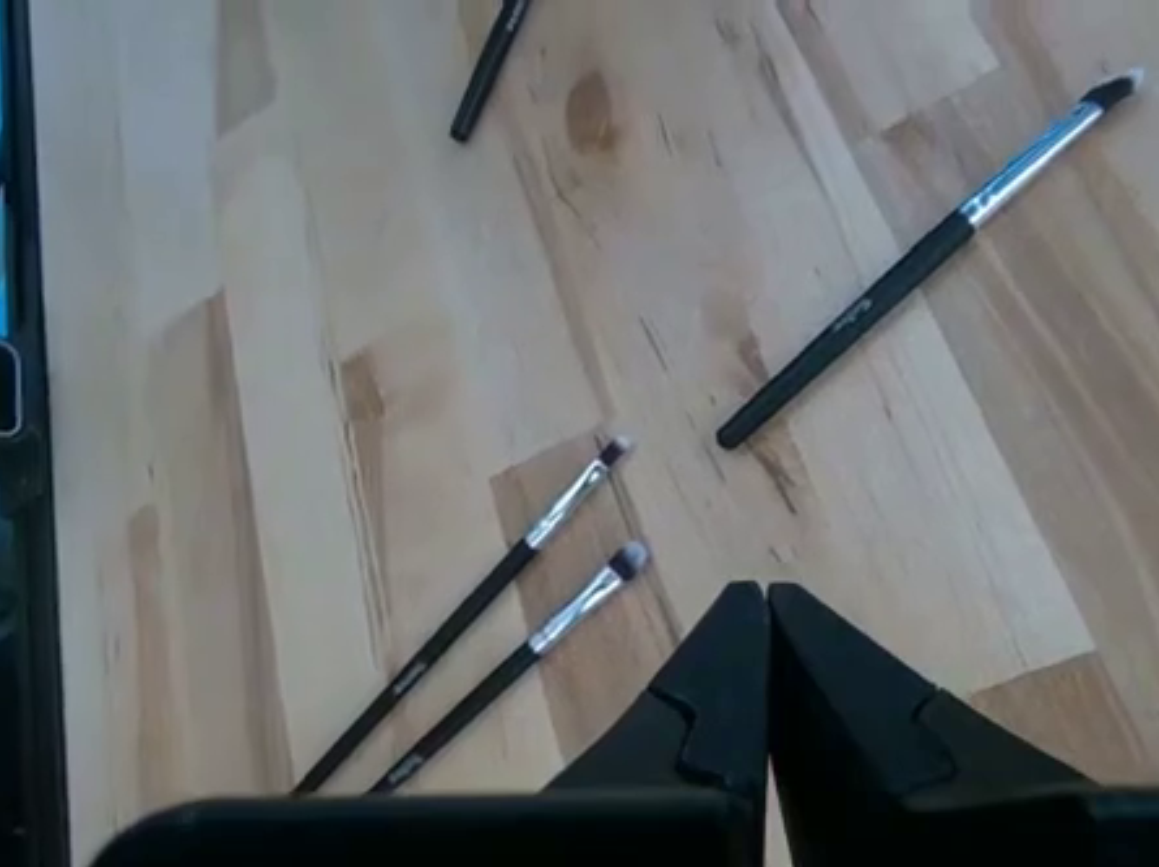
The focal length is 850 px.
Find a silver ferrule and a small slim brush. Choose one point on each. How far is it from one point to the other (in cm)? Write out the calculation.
Silver ferrule: at (1024, 167), depth ≈ 21.0 cm
Small slim brush: at (631, 558), depth ≈ 22.4 cm
Difference in the image plane ≈ 14.0 cm
Depth difference = 22.4 - 21.0 = 1.4 cm
Straight-line distance = sqrt(difference in the image plane^2 + depth difference^2) = sqrt(14.0^2 + 1.4^2) = 14.1 cm
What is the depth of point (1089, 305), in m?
0.20
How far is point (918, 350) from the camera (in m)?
0.21
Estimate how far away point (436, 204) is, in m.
0.28
